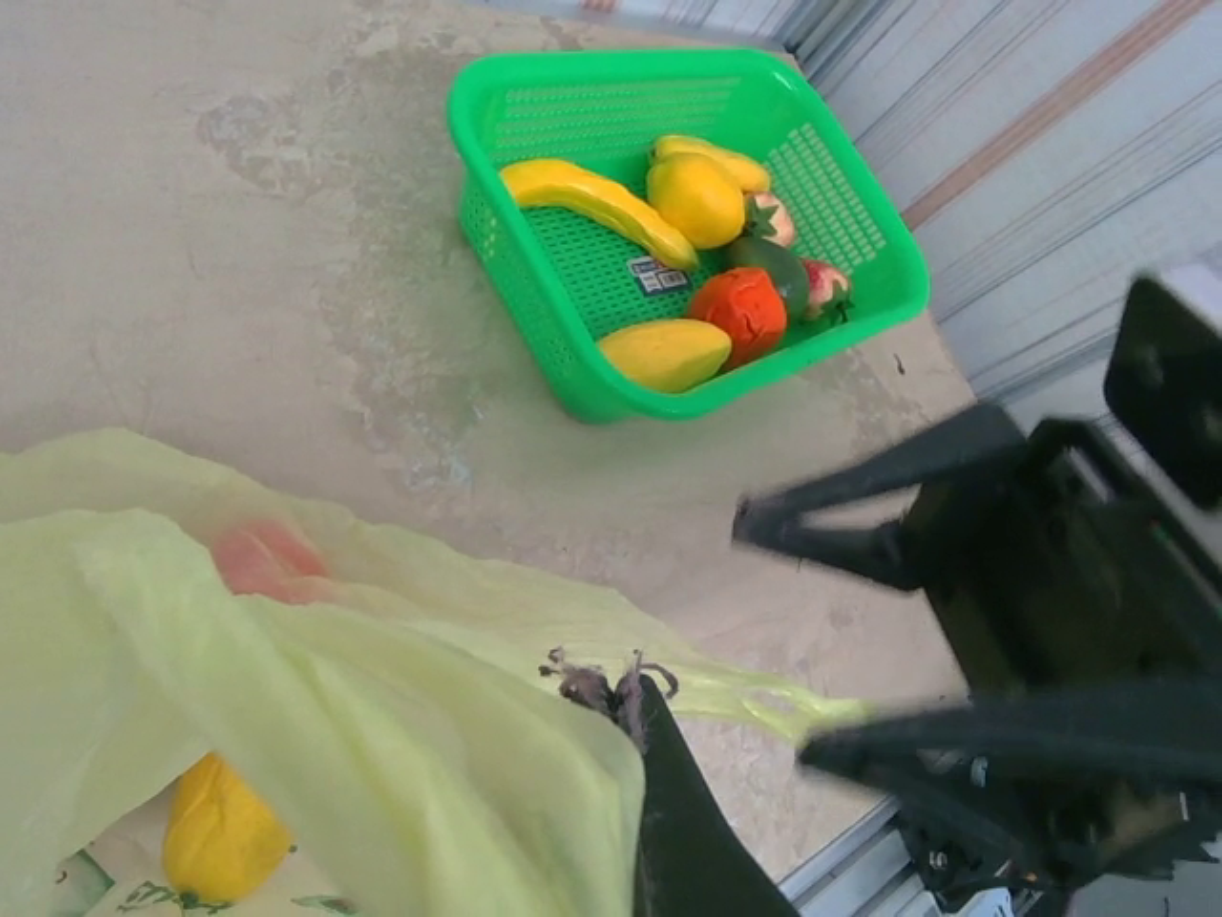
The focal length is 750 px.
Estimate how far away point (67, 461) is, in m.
0.333
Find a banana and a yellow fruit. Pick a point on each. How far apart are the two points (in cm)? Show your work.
Banana: at (541, 182), depth ~ 53.8 cm
Yellow fruit: at (694, 191), depth ~ 58.3 cm
Difference across the image ~ 11.6 cm
Depth difference = 58.3 - 53.8 = 4.5 cm
Straight-line distance = sqrt(difference across the image**2 + depth difference**2) = sqrt(11.6**2 + 4.5**2) = 12.4 cm
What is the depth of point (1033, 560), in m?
0.192
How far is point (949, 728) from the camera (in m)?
0.147
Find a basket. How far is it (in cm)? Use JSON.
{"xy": [596, 109], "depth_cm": 55.4}
